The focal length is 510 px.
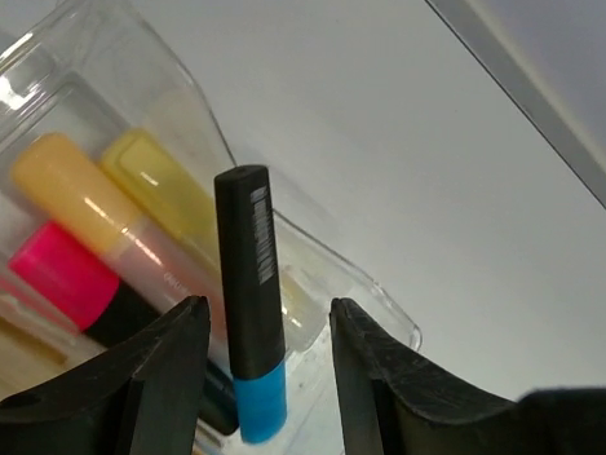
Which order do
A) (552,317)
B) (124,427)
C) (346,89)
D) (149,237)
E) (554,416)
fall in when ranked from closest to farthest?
(554,416) → (124,427) → (149,237) → (346,89) → (552,317)

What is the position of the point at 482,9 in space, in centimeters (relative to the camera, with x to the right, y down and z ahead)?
(10.6, -12.8, 30.6)

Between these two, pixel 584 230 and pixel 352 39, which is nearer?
pixel 352 39

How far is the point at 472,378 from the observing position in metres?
0.300

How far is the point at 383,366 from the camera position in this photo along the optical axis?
90 millimetres

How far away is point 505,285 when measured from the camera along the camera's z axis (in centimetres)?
31.6

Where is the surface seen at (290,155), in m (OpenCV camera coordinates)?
(-0.006, -0.033, 0.236)

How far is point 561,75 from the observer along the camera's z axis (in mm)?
329

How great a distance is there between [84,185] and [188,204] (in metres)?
0.037

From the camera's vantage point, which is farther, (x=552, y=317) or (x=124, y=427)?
(x=552, y=317)

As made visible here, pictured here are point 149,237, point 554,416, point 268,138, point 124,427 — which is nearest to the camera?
point 554,416

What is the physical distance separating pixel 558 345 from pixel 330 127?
0.752ft

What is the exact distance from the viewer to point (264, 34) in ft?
0.755

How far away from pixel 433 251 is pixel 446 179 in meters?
0.042

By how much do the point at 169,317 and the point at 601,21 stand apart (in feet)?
0.951

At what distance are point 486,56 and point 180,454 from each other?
0.286 meters

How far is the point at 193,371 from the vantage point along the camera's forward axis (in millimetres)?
123

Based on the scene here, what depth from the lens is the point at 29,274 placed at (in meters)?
0.159

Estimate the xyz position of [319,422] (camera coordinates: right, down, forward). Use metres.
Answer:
(0.008, 0.095, 0.243)

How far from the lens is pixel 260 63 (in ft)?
0.750

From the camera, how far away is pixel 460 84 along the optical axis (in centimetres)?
29.5

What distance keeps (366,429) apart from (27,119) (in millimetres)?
161

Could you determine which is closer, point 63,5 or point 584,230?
point 63,5
